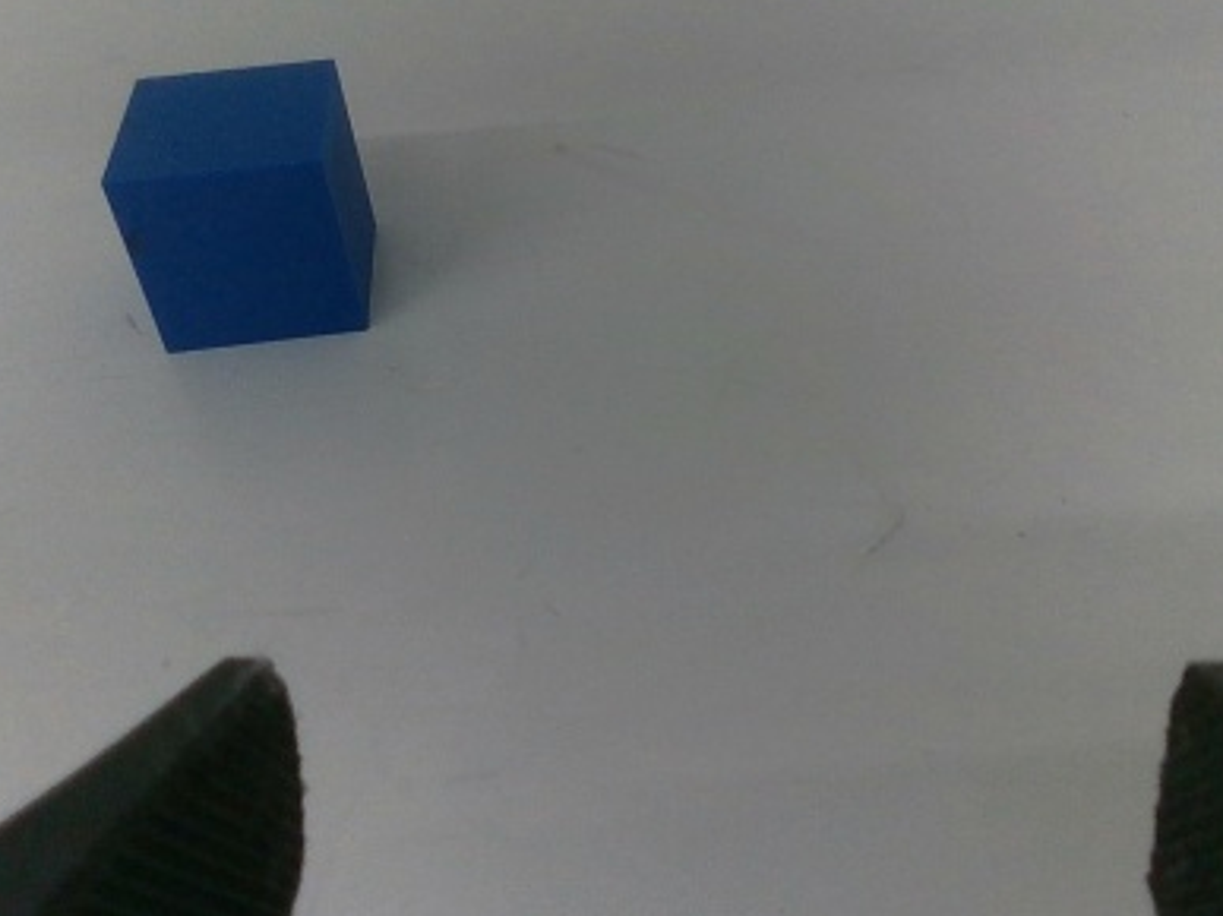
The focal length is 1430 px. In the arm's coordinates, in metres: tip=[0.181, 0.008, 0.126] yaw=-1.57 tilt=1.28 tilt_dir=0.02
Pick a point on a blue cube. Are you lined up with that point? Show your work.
Blue cube: pixel (241, 206)
Where the gripper would land if it went straight down: below the picture
Gap right in the picture: about -0.112 m
Gap up in the picture: about 0.220 m
Picture right, in the arm's axes = (cos(yaw), sin(yaw)) = (cos(-1.57), sin(-1.57)) = (0.001, -1.000)
Picture up, in the arm's axes = (-sin(yaw), cos(yaw)) = (1.000, 0.001)
Move = gap right * picture right + gap up * picture up = -0.112 * (0.001, -1.000) + 0.220 * (1.000, 0.001) = (0.220, 0.112) m
Target = tip + move = (0.181, 0.008) + (0.220, 0.112) = (0.401, 0.120) m
Length of the move = sqrt(0.220^2 + 0.112^2) = 0.247 m
Lined up (within 0.02 m)? 0.247 >= 0.02, so no
